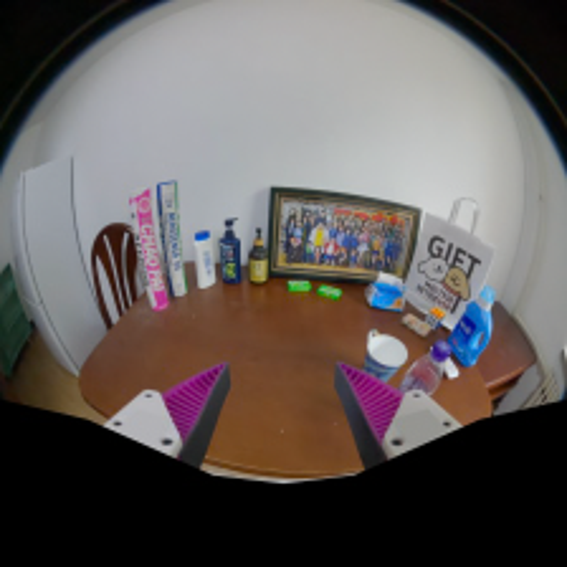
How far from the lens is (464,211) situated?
2.456 ft

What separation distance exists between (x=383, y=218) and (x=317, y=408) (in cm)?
71.2

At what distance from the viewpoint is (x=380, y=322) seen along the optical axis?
0.661 meters

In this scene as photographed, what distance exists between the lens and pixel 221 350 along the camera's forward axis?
1.725ft

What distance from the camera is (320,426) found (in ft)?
1.198

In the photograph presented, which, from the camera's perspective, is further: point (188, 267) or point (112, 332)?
point (188, 267)

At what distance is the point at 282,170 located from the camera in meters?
0.761

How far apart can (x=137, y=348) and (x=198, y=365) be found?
0.196 meters

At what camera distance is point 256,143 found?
2.328 feet

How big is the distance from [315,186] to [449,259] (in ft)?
1.839

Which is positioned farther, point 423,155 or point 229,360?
point 423,155

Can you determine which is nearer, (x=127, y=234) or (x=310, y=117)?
(x=310, y=117)

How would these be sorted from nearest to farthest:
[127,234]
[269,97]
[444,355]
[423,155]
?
[444,355] → [269,97] → [423,155] → [127,234]

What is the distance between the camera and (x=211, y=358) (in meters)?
0.501

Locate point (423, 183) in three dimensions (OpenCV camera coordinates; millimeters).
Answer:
(598, -425, 738)

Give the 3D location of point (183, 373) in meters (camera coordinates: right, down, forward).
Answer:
(-0.238, 0.214, 0.449)

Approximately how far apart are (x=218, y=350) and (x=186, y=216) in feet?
1.999

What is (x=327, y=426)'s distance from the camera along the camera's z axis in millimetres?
365

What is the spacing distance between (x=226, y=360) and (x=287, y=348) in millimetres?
159

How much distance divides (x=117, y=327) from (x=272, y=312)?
508 millimetres

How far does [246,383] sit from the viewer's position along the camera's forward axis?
0.449 meters

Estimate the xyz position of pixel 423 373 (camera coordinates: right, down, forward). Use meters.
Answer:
(0.213, 0.140, 0.267)

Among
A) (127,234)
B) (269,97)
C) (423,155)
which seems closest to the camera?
(269,97)
